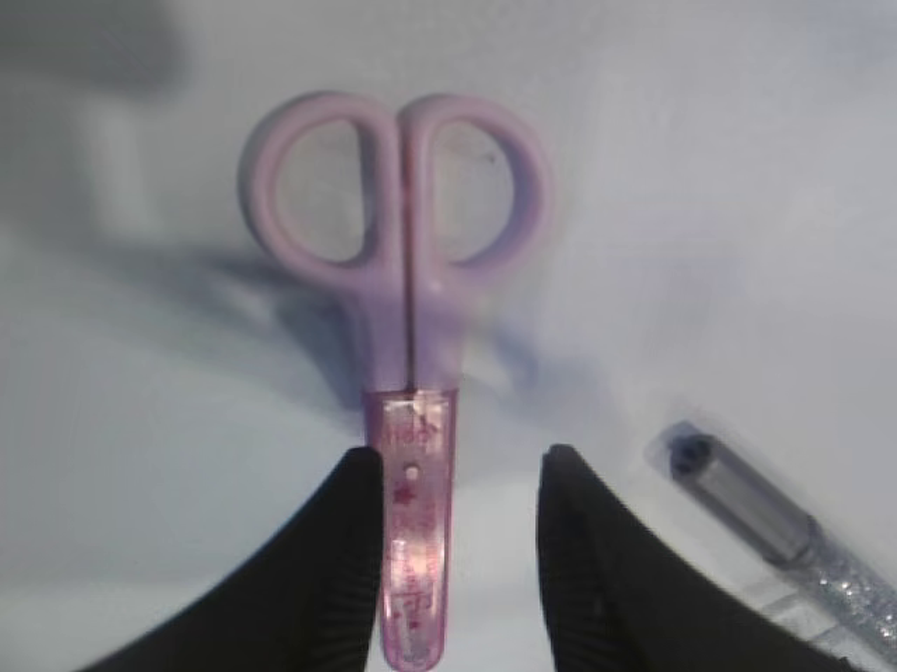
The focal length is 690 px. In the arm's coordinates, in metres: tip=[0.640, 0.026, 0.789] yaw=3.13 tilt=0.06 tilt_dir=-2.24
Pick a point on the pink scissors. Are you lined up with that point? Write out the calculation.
Pink scissors: at (407, 350)
Going straight down, the gripper lands at: (458, 444)
Error right in the picture ≈ -0.010 m
Error up in the picture ≈ 0.019 m
Picture right, in the arm's axes = (cos(yaw), sin(yaw)) = (cos(3.13), sin(3.13)) = (-1.000, 0.012)
Picture up, in the arm's axes = (-sin(yaw), cos(yaw)) = (-0.012, -1.000)
Move = error right × picture right + error up × picture up = -0.010 × (-1.000, 0.012) + 0.019 × (-0.012, -1.000) = (0.010, -0.019) m
Goal = tip + move = (0.640, 0.026) + (0.010, -0.019) = (0.650, 0.007) m
Length of the move = √(0.010² + (-0.019)²) = 0.021 m
Lined up (within 0.02 m)? 0.021 ≥ 0.02, so no
